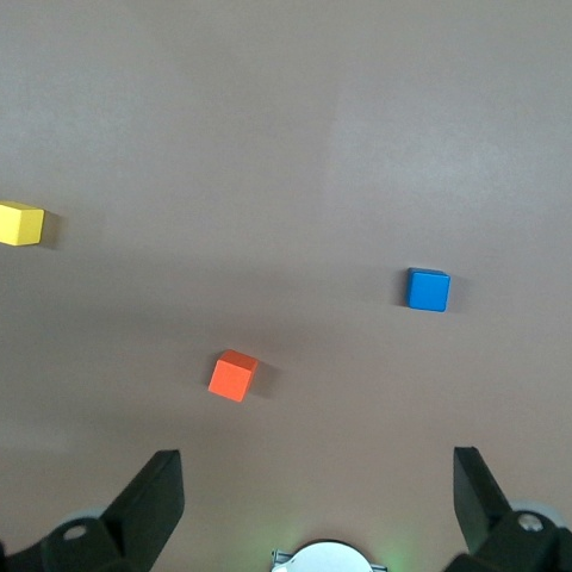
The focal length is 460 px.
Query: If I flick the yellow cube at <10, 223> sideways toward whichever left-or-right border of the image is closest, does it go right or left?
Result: left
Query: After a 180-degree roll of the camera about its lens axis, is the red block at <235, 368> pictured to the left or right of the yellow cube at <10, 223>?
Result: left
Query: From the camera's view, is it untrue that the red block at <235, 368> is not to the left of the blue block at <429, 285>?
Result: yes
